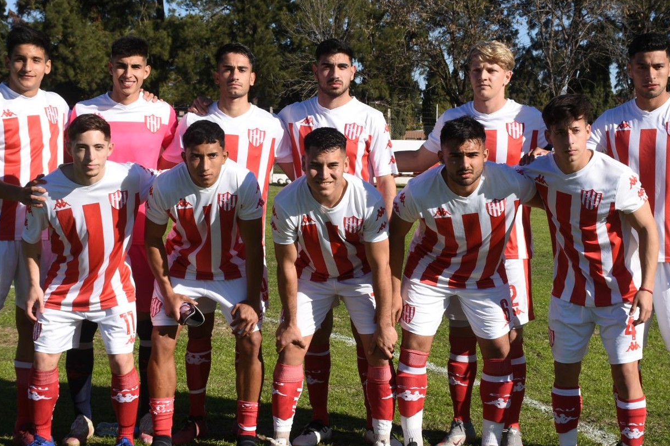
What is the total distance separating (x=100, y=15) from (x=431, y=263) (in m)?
36.1

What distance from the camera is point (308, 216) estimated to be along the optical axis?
400 cm

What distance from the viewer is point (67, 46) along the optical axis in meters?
34.6

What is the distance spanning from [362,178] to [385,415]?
4.54 ft

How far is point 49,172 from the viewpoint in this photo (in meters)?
4.38

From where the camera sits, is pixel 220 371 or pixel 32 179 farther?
pixel 220 371

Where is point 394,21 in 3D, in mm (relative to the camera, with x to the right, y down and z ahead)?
(2476, -8341, 31555)

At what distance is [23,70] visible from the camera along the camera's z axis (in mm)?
4290

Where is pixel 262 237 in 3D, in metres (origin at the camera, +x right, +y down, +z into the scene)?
(-0.41, 0.08, 4.34)

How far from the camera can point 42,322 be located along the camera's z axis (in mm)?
4002

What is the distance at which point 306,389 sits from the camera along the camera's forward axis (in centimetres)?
537

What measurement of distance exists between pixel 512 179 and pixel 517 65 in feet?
115

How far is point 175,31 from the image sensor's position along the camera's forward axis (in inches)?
1369

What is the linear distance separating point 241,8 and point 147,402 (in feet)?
107

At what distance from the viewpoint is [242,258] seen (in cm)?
425

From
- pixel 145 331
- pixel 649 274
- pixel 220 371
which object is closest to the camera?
pixel 649 274

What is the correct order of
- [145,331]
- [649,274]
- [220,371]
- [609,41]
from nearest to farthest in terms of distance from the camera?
[649,274] < [145,331] < [220,371] < [609,41]

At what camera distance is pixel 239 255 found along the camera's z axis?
423 centimetres

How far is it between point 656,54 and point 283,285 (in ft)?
7.49

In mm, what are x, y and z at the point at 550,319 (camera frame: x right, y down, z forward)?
(1123, 506, 4003)

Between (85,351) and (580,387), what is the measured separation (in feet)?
10.7

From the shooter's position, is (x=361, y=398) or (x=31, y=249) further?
(x=361, y=398)
